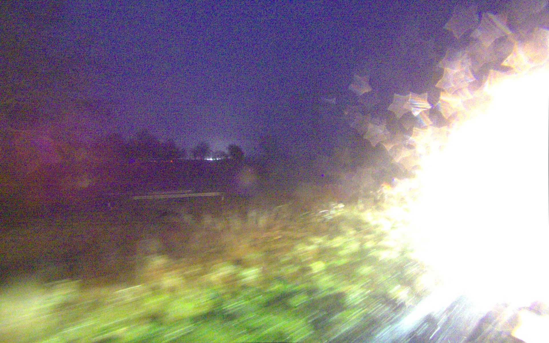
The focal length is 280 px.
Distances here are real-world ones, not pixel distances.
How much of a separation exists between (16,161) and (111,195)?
1272 cm

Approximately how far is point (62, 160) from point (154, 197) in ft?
39.6

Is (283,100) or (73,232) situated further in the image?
(73,232)

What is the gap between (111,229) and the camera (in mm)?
20924

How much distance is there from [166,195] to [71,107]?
14.0 m

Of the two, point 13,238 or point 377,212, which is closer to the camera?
point 377,212

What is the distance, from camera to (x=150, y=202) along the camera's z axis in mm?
29541

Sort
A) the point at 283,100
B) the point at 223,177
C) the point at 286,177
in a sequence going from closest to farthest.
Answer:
1. the point at 283,100
2. the point at 286,177
3. the point at 223,177

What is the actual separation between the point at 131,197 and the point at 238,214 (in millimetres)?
18316

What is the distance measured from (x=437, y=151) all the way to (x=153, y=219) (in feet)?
102

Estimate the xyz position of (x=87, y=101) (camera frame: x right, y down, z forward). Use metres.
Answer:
(-14.08, -4.90, 21.77)

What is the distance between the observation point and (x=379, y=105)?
2335 millimetres

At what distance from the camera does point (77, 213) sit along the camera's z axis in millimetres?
23702

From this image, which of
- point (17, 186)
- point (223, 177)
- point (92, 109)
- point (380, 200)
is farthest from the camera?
point (223, 177)

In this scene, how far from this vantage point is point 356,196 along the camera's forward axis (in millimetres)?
13617

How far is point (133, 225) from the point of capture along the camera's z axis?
23.6 m

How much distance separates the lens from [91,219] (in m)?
21.3

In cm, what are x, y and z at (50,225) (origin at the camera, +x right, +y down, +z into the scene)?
(-1506, 376, 1937)

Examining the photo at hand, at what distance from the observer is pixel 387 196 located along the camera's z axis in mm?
10805

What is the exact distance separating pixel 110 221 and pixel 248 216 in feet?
39.3

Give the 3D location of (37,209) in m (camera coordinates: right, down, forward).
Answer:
(-17.29, 2.94, 21.00)

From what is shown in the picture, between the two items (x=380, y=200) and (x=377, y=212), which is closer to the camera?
(x=377, y=212)

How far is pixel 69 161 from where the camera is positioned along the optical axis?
19.9 meters
